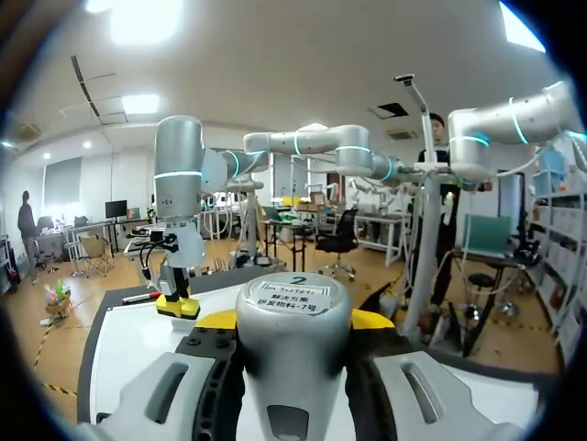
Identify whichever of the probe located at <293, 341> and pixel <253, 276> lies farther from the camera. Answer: pixel <253, 276>
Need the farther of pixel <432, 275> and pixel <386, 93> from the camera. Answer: pixel <386, 93>
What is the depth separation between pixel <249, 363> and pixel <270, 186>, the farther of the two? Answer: 4.95 metres
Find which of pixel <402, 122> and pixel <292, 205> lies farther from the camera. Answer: pixel <292, 205>
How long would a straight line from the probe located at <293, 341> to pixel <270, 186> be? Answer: 5.14 metres
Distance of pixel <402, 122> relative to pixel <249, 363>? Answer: 4.18 metres
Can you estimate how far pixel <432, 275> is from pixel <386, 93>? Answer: 2.63 metres
